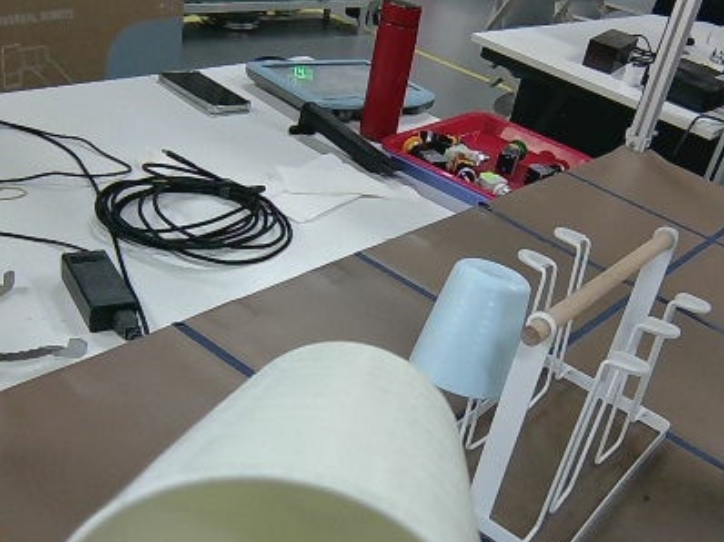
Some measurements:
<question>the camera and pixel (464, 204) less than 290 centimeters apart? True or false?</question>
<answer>True</answer>
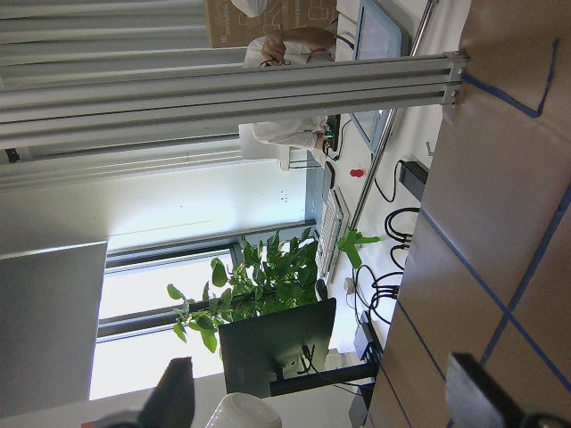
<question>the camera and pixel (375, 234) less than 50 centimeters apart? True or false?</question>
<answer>False</answer>
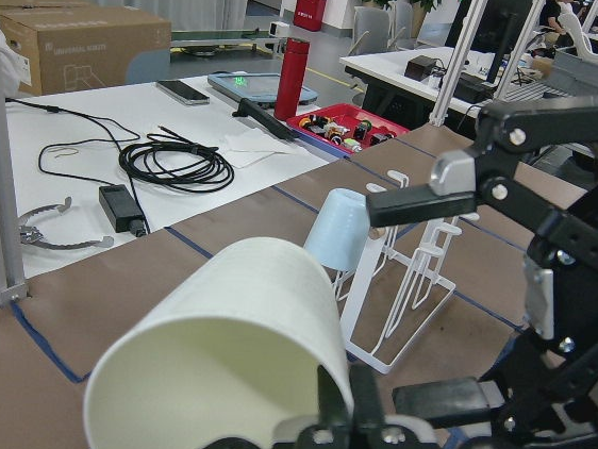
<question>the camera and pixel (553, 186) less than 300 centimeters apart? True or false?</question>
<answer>True</answer>
